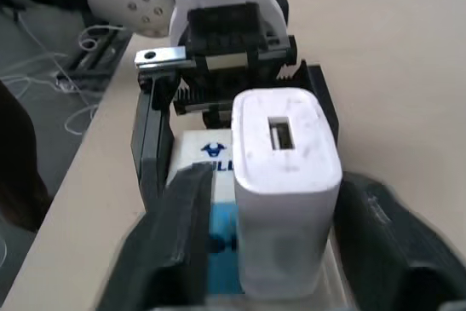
1. Whats the length of the white charger at x=288, y=169
Report lengths in centimeters. No need to be exact. Reply in plain English.
Looks like 6 cm.
2. What's the minimum gripper opening that fits around the white charger at x=288, y=169 in centimeters? No need to be exact. Reply in plain English.
Probably around 2 cm.
3. What's the z-distance of the white charger at x=288, y=169 from the camera in centimeters? No need to be exact. Reply in plain English.
8 cm, roughly.
